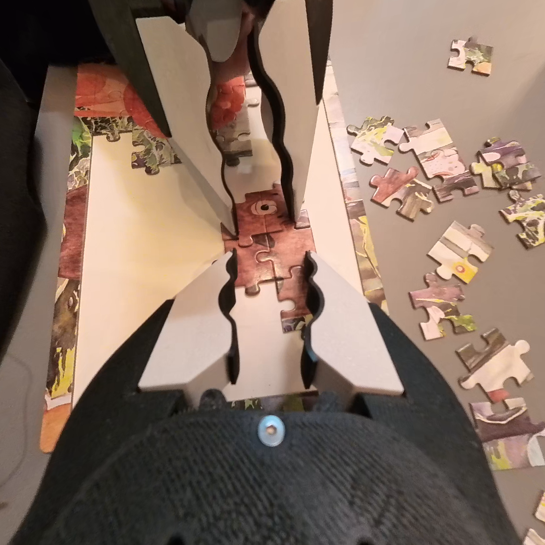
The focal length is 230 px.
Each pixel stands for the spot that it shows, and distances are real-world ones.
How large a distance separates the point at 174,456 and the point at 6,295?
177mm

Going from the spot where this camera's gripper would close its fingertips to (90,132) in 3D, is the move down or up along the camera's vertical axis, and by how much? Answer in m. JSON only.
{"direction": "up", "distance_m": 0.097}

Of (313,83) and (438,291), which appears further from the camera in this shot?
(438,291)

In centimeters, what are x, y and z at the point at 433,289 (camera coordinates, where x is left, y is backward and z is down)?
(-10.6, -15.0, 1.1)

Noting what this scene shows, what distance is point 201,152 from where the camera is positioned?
0.117m

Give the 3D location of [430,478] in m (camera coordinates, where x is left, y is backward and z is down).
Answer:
(-0.030, -0.043, 0.039)

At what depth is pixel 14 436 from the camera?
0.133m

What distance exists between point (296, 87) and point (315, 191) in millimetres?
67

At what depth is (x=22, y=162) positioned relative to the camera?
155 millimetres

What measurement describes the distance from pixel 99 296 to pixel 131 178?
90mm

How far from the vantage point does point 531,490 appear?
0.124m

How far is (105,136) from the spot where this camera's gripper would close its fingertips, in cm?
16.5

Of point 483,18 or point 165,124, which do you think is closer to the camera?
point 165,124

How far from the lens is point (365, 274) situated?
0.154 metres

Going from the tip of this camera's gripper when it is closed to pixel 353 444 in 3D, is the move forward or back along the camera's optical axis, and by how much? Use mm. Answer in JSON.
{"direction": "back", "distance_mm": 105}

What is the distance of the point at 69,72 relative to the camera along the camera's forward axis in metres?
0.198

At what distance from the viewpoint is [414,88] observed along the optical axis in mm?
190

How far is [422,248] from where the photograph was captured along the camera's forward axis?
0.521 feet

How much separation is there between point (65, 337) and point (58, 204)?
0.098 meters

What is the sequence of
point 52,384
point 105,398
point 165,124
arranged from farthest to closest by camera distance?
1. point 52,384
2. point 165,124
3. point 105,398

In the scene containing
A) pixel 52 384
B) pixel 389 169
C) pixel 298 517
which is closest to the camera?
pixel 298 517

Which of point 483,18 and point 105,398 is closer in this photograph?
point 105,398

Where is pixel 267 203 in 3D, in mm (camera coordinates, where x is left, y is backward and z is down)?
(4, -167, -50)

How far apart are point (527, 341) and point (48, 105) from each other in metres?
0.391

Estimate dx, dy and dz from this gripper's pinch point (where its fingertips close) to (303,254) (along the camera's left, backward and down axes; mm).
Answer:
(-21, -5, 2)

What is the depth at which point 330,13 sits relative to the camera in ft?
0.339

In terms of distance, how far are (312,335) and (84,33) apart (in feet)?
0.968
